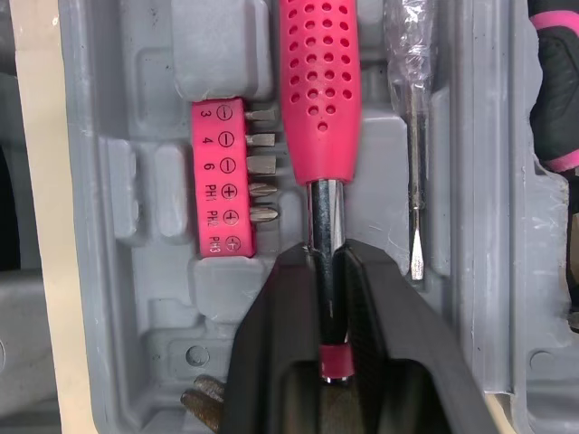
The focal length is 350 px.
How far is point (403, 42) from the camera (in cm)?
10.0
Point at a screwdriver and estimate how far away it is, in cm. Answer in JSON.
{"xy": [409, 20], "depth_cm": 9.9}
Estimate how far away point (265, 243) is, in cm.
11.0
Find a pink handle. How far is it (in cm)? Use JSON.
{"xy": [320, 58], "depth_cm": 9.0}
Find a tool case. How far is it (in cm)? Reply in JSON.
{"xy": [164, 307], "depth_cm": 11.5}
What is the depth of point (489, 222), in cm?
9.7
